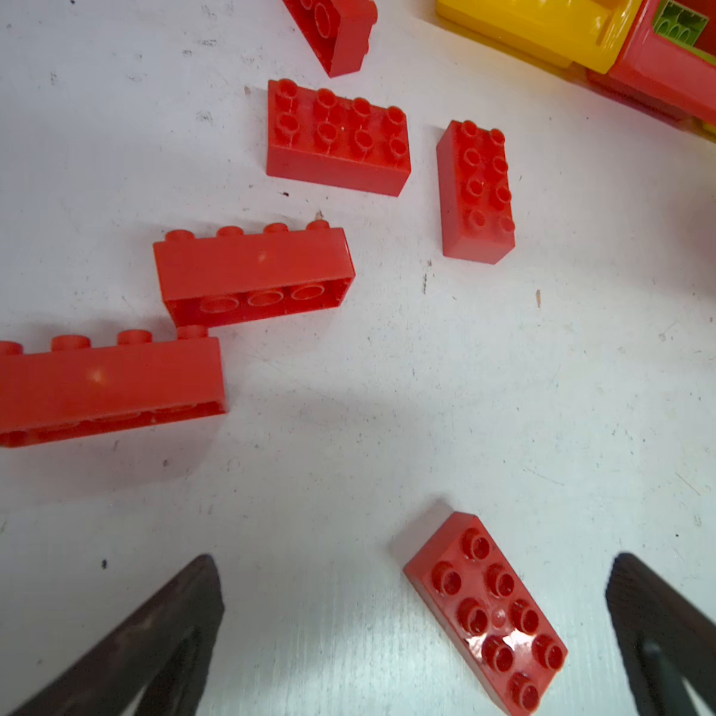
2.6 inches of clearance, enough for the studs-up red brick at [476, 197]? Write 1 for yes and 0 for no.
1

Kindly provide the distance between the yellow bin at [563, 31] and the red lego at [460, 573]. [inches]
About 11.0 inches

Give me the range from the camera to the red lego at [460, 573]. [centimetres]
About 14.9 centimetres

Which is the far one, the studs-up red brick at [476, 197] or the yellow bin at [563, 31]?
The yellow bin

